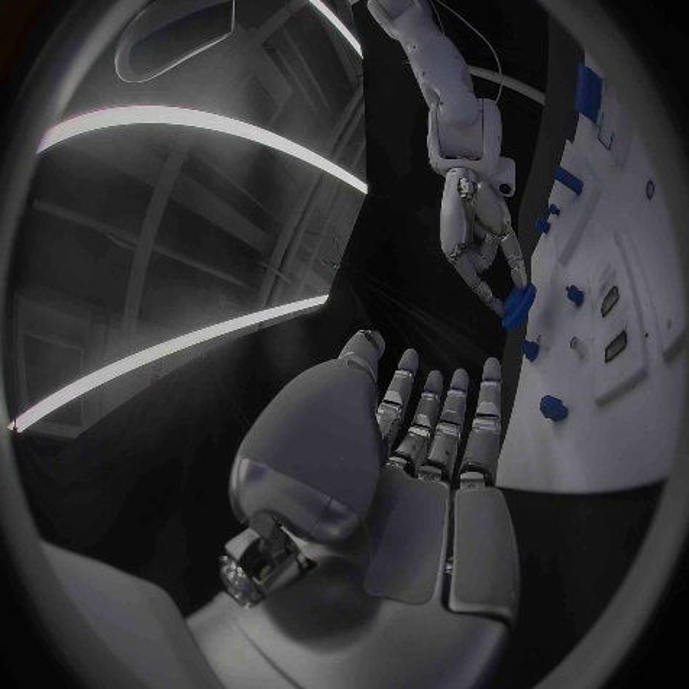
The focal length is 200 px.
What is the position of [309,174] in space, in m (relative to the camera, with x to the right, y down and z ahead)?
(-0.452, -1.724, 2.157)

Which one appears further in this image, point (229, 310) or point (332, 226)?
point (332, 226)

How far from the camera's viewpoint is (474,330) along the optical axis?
998mm

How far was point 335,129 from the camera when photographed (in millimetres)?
1939

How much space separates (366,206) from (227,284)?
62.90 inches

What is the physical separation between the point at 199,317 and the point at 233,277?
0.525 metres

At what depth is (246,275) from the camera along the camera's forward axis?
2.103m

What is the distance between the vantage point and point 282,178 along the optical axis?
1.933 metres

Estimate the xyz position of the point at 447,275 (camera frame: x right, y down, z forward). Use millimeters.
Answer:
(628, -336, 1089)

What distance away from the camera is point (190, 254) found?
4.875ft

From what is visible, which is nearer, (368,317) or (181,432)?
(181,432)

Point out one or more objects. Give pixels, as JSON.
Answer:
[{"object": "small blue toothed gear", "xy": [517, 301]}]

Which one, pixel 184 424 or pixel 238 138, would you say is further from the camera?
pixel 238 138

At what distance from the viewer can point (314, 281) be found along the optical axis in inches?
118.91

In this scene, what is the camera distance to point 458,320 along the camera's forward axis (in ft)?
3.438

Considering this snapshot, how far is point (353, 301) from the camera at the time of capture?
135.9cm

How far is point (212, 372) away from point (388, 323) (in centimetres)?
98.8

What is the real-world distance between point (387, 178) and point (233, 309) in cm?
193.6
